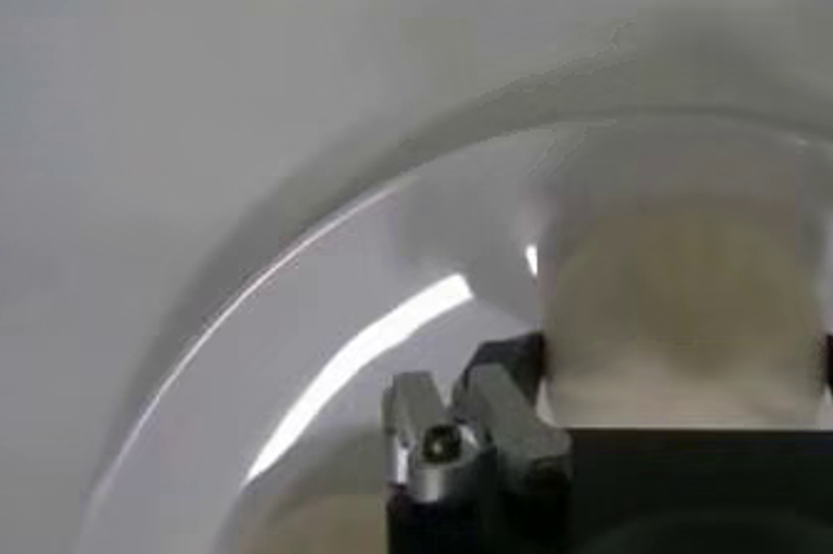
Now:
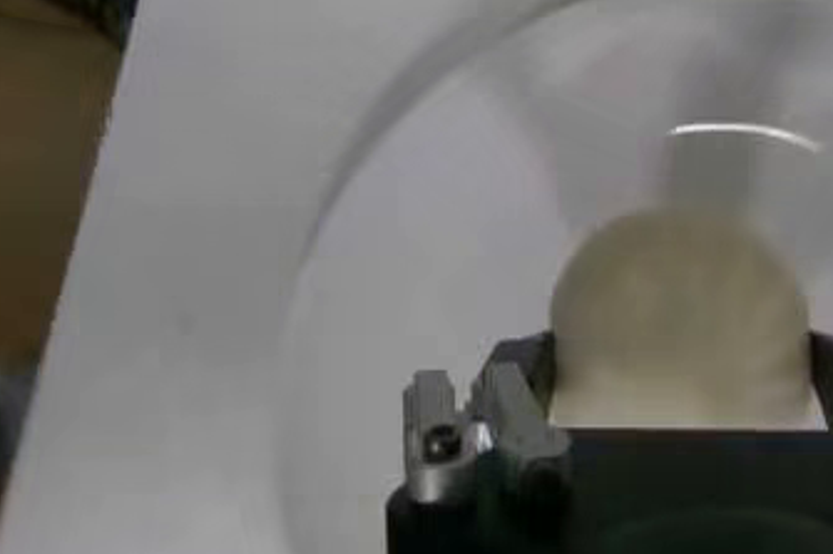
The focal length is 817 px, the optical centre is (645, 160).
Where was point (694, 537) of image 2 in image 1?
on the gripper
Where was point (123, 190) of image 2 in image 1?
out of view
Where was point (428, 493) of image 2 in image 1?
on the gripper
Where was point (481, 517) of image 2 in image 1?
on the gripper
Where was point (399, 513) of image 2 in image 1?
on the gripper
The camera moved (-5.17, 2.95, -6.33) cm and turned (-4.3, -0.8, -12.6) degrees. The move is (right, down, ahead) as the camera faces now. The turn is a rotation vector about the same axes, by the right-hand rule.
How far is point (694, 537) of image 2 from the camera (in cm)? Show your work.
Match in image 1: it moves with the camera, so can't triangulate
Depth ~ 13.3 cm
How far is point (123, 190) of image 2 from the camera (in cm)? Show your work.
Match in image 1: out of view, so can't triangulate
Depth ~ 30.1 cm
